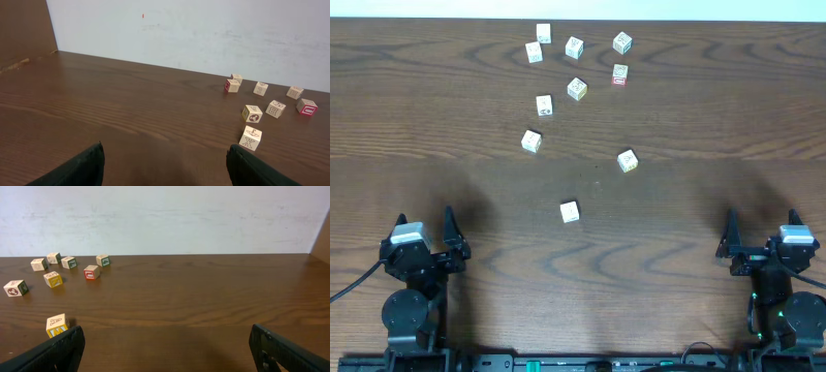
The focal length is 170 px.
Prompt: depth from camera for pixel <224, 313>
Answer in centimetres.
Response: It's roughly 35 cm from the lens.

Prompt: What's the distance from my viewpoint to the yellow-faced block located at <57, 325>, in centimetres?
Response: The depth is 29 cm.

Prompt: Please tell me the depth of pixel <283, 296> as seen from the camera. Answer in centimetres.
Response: Around 40 cm.

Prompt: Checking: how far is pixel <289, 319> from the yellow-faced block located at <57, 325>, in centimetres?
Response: That's roughly 44 cm.

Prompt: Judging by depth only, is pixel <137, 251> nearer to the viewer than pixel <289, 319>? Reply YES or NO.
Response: NO.

